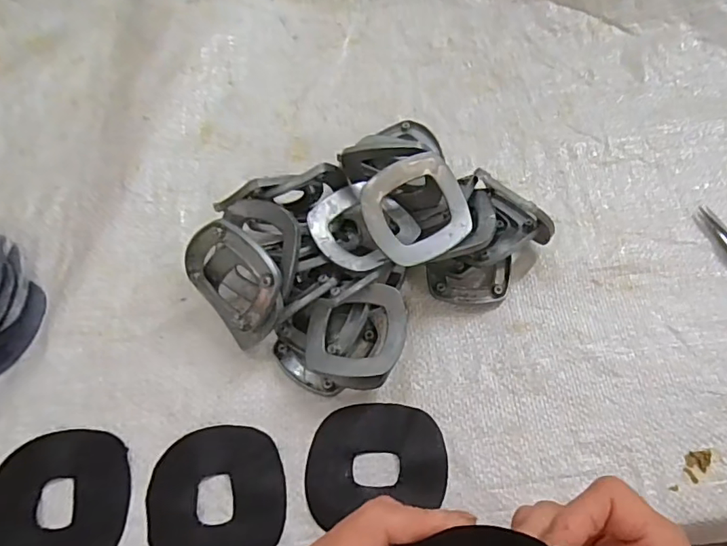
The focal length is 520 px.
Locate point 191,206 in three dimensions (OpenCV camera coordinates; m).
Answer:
(-0.119, -0.045, 0.398)

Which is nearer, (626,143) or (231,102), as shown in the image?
(626,143)

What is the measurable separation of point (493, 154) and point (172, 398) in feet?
0.924

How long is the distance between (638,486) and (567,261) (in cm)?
15.1

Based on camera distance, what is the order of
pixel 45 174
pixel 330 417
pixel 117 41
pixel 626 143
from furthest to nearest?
1. pixel 117 41
2. pixel 45 174
3. pixel 626 143
4. pixel 330 417

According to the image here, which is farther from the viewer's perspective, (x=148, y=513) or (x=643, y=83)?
(x=643, y=83)

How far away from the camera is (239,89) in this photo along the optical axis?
440mm

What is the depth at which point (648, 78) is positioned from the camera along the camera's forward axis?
40.9 cm

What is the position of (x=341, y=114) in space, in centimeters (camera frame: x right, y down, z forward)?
(-1.4, -12.3, 42.7)

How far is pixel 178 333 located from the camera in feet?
1.175

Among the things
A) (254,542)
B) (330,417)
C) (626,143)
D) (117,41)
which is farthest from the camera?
(117,41)

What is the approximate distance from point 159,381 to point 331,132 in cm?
22.0

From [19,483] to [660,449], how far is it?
0.378 m

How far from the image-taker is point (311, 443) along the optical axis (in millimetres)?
311

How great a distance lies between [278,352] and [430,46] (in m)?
0.286

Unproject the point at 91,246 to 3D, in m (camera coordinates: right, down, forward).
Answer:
(-0.181, -0.016, 0.386)

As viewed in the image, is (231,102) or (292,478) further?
(231,102)

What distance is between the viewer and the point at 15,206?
42.0 centimetres

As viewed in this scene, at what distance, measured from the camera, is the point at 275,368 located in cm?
33.6

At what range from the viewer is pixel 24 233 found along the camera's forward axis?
0.404m

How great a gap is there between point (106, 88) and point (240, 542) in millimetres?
365

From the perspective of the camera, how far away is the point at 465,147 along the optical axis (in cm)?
39.8

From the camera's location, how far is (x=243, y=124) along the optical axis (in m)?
0.427
